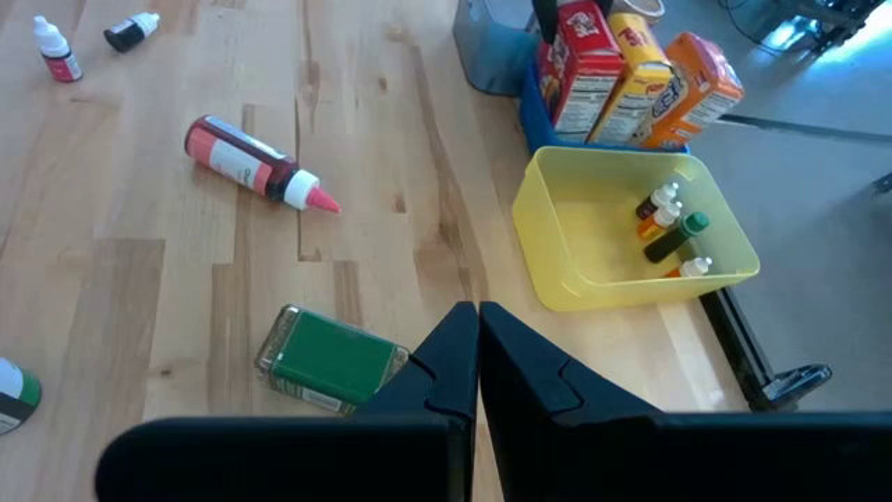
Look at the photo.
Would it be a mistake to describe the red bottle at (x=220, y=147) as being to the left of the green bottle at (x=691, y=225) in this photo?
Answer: No.
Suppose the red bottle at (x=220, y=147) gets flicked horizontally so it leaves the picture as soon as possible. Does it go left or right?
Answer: Left.
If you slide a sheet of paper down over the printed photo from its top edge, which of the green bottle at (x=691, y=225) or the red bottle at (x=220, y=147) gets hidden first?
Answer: The red bottle.
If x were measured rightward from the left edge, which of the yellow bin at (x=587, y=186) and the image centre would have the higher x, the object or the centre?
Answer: The object.
